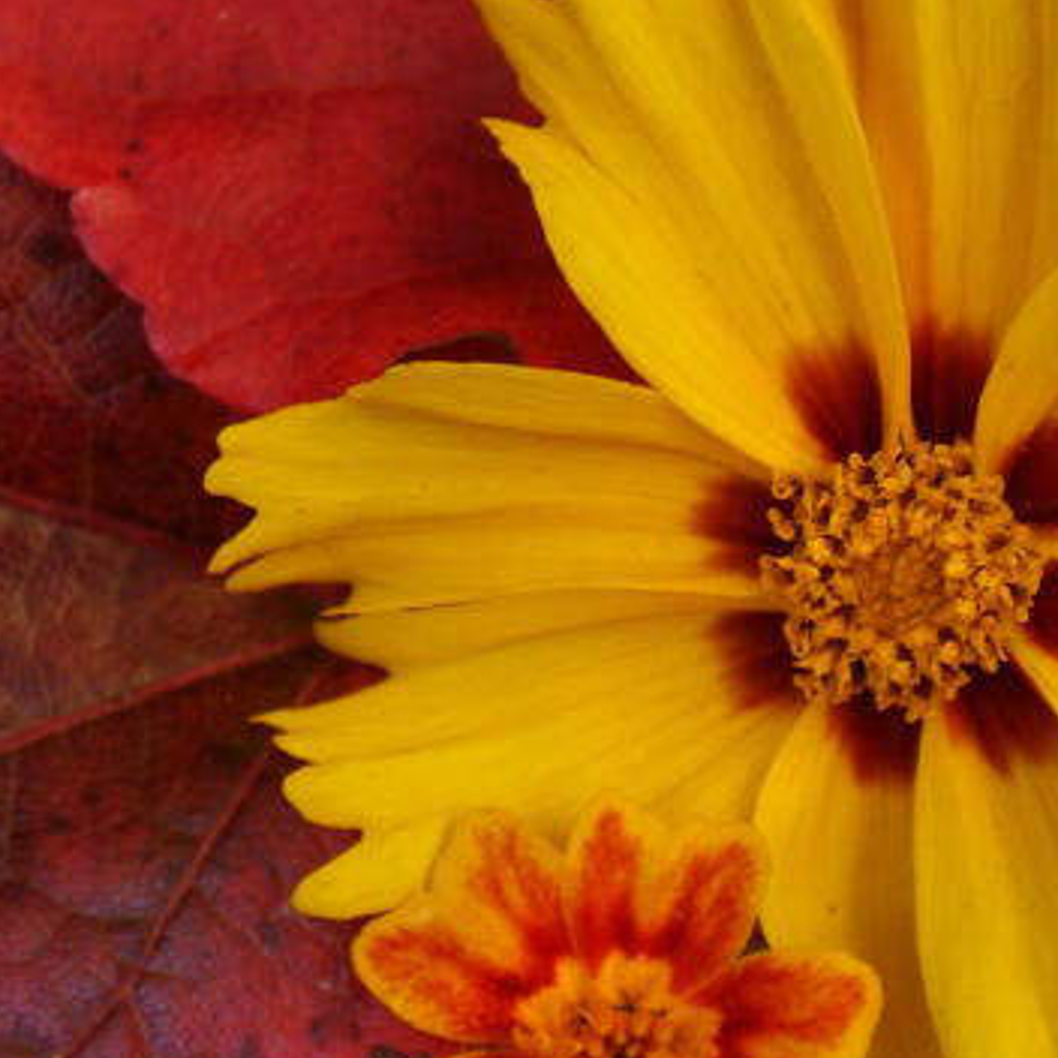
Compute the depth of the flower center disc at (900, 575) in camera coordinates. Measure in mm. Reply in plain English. Looks like 157 mm.
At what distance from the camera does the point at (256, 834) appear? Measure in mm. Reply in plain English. The depth is 168 mm.
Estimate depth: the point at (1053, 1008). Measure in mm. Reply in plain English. Somewhere near 158 mm.
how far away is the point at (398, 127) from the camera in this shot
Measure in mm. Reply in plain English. 163 mm from the camera.
